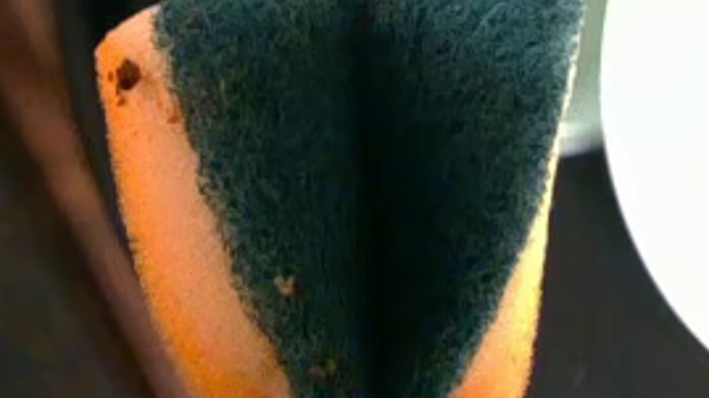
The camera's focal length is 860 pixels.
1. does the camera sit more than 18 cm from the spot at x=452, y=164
no
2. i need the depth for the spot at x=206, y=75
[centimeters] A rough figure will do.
8 cm
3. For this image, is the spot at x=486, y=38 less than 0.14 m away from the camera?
yes
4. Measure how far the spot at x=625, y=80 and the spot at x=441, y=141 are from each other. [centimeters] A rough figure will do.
15 cm
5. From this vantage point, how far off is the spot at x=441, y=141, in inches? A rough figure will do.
3 in
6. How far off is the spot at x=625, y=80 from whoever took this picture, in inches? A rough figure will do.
9 in
